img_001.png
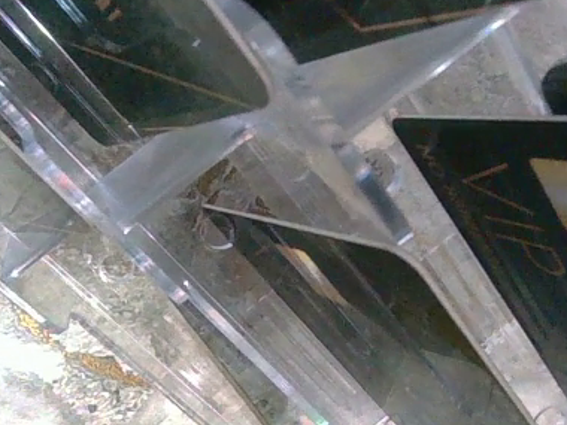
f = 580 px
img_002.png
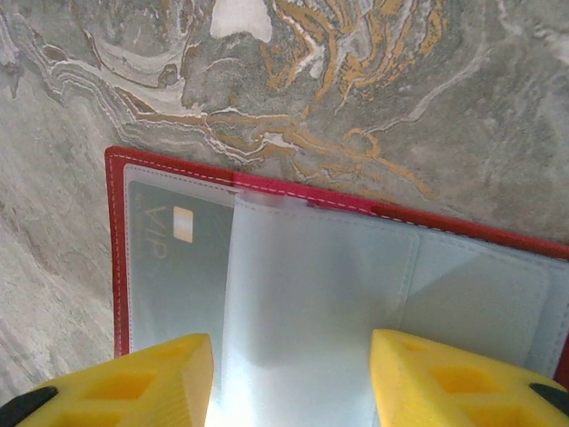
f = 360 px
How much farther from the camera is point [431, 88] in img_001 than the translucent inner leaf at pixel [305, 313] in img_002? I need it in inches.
1.1 in

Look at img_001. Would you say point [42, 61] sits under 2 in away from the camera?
no

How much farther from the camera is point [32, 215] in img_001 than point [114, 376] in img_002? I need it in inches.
1.8 in

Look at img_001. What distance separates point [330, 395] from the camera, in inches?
5.8 in

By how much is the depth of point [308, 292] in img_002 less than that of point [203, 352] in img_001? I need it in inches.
1.6 in

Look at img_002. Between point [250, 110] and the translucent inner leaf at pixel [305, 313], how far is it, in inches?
2.4 in

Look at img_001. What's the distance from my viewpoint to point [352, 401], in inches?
5.9 in

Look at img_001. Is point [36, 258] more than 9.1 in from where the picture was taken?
no

